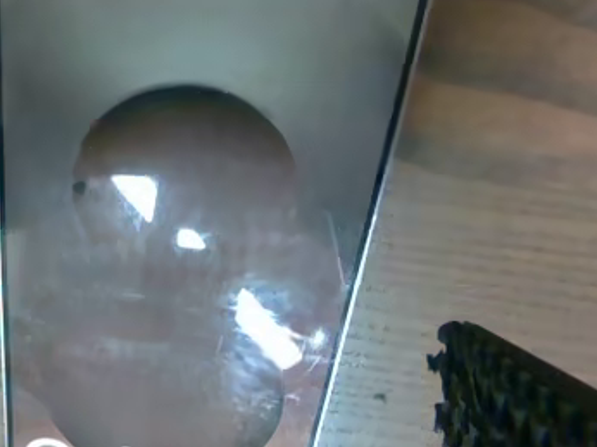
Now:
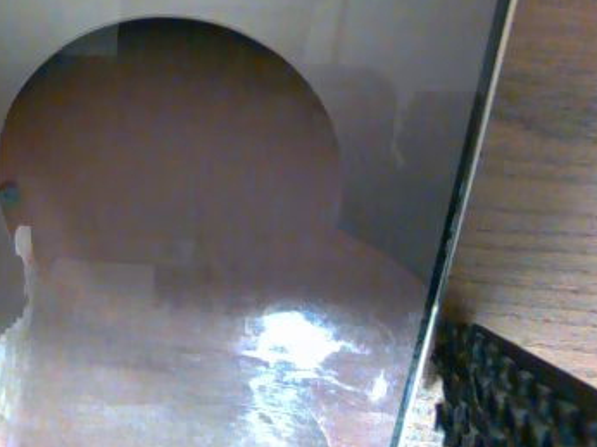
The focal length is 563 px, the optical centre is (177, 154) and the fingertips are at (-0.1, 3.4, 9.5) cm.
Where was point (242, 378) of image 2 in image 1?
[224, 326]
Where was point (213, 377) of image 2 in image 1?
[204, 324]
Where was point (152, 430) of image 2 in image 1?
[159, 365]
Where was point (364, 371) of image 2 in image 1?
[308, 325]
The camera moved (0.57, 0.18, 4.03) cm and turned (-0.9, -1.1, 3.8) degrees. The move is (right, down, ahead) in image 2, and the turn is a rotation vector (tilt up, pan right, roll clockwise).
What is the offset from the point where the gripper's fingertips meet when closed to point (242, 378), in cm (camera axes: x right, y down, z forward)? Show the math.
Match in image 1: (224, 326)
Lens distortion: small
With the camera's turn undone = (224, 326) rotated by (0.9, 1.1, -3.8) degrees = (246, 313)
Shift in y = 313 − 378 = -65 px
Pixels from centre = 313 − 154 = 159 px
Depth = (focal length × move down − pixels from centre × move ahead) / shift = (563 × 0.18 − 159 × 4.03) / (-65) = (101.34 − 640.77) / (-65) = -539.43 / (-65) = 8.3 cm
Right of the camera = (x − centre x) × depth / focal length = (242 − 177) × 8.3 / 563 = 1.0 cm
Down from the camera = (y − centre y) × depth / focal length = (378 − 154) × 8.3 / 563 = 3.3 cm
Offset = (right, down, depth) − fingertips = (1.0, 3.3, 8.3) − (-0.1, 3.4, 9.5) = (1.1, -0.1, -1.2) cm
Between the fingers? yes
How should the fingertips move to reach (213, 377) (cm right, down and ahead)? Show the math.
Match in image 1: (204, 324)
Lens distortion: small
With the camera's turn undone = (204, 324) rotated by (0.9, 1.1, -3.8) degrees = (226, 312)
Shift in y = 312 − 377 = -65 px
Pixels from centre = 312 − 154 = 158 px
Depth = (focal length × move down − pixels from centre × move ahead) / shift = (563 × 0.18 − 158 × 4.03) / (-65) = (101.34 − 636.74) / (-65) = -535.4 / (-65) = 8.2 cm
Right of the camera = (x − centre x) × depth / focal length = (213 − 177) × 8.2 / 563 = 0.5 cm
Down from the camera = (y − centre y) × depth / focal length = (377 − 154) × 8.2 / 563 = 3.2 cm
Offset = (right, down, depth) − fingertips = (0.5, 3.2, 8.2) − (-0.1, 3.4, 9.5) = (0.6, -0.2, -1.3) cm
Between the fingers? yes
